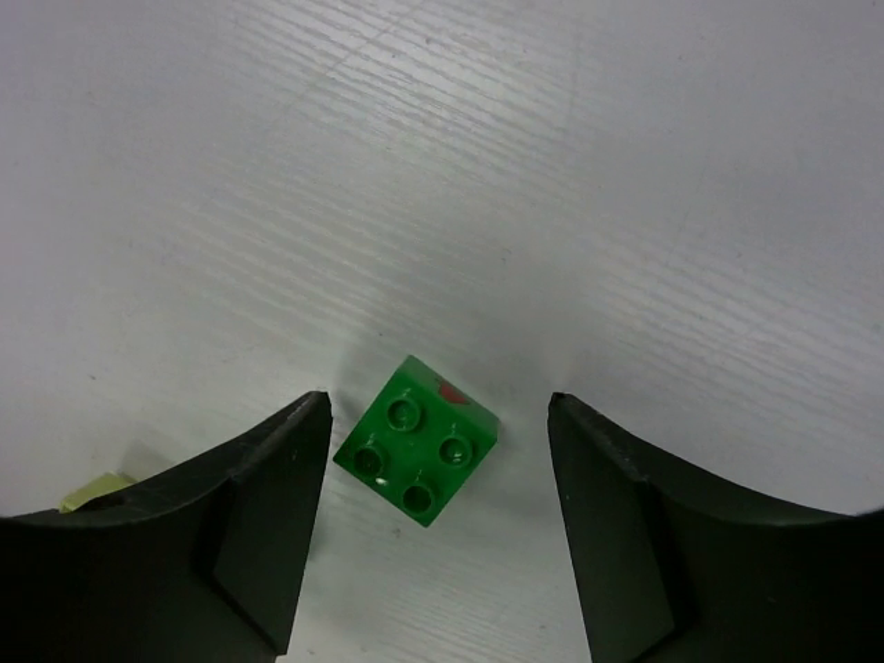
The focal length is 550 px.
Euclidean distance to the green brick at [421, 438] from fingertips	1.3 cm
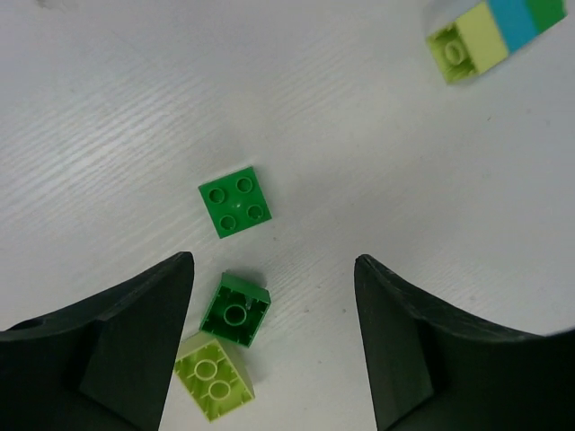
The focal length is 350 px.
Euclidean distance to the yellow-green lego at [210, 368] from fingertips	10.2 cm
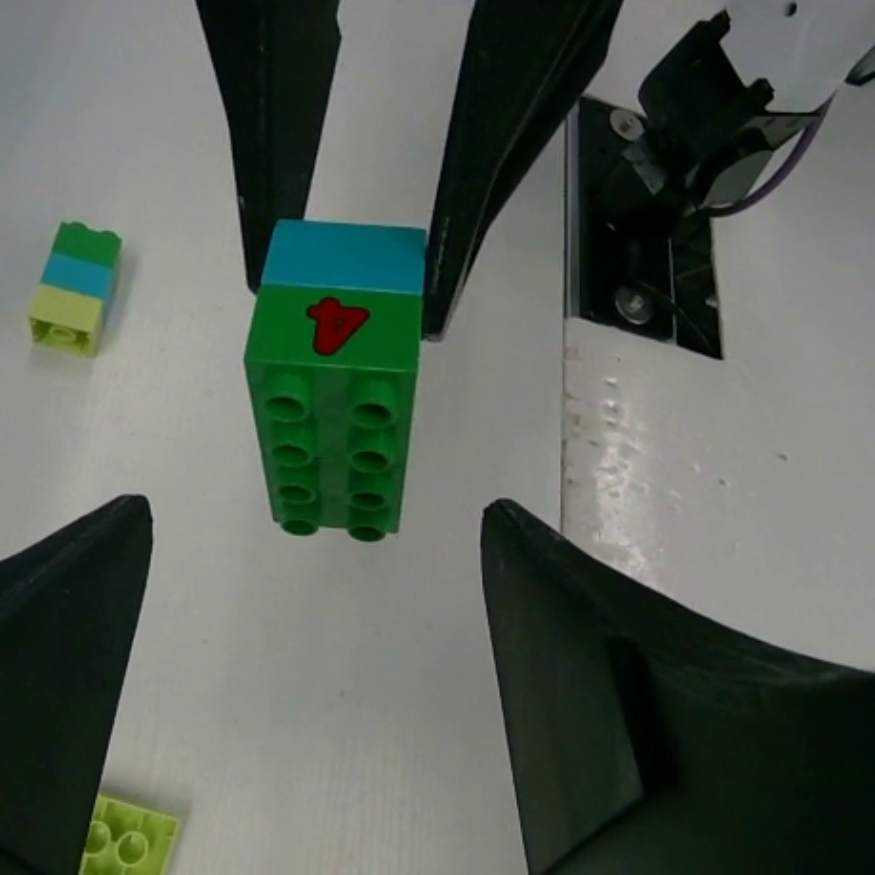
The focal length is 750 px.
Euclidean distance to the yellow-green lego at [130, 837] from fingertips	23.4 cm
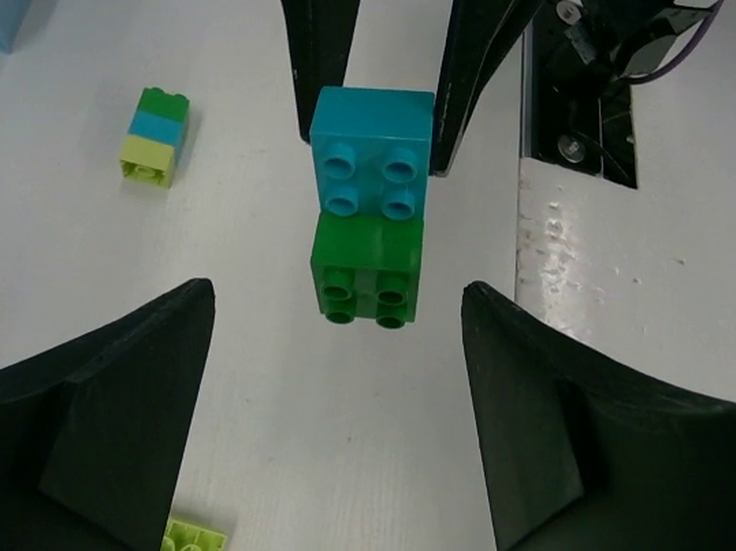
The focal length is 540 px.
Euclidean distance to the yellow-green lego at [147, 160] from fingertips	24.8 cm
